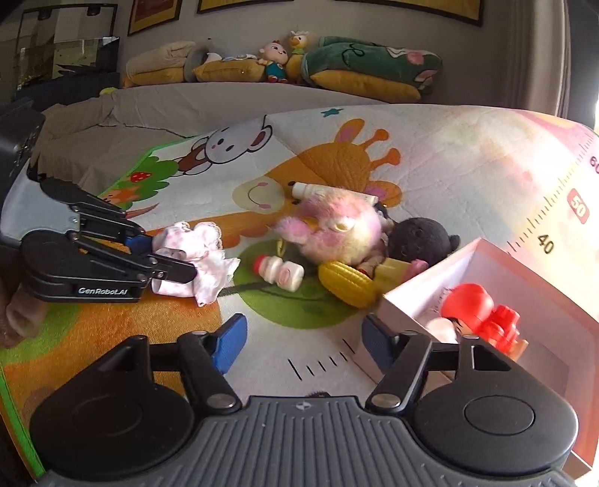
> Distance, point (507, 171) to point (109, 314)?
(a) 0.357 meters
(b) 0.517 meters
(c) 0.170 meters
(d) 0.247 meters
b
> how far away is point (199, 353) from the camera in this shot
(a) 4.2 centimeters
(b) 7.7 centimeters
b
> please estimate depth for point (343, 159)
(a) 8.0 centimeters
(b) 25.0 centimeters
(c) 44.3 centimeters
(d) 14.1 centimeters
c
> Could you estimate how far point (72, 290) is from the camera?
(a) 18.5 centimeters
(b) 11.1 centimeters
b
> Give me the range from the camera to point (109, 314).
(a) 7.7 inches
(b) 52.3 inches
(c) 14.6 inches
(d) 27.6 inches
a
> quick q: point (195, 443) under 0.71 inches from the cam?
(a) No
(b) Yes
a
